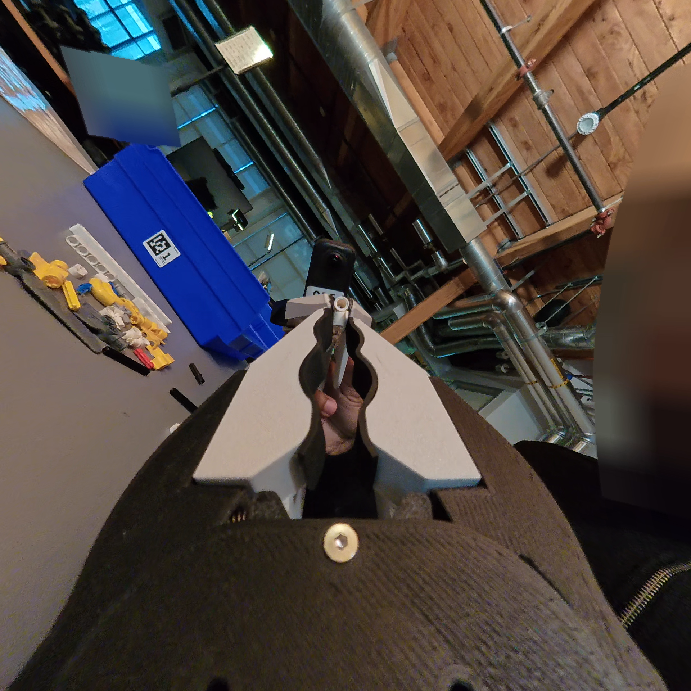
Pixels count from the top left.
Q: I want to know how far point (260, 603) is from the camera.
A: I'd say 0.04 meters.
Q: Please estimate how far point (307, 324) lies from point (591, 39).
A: I get 3.02 meters.
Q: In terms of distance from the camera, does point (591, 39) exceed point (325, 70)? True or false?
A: False
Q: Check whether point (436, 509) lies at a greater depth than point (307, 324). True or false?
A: False
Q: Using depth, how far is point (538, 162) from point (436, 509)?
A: Looks like 3.33 meters.
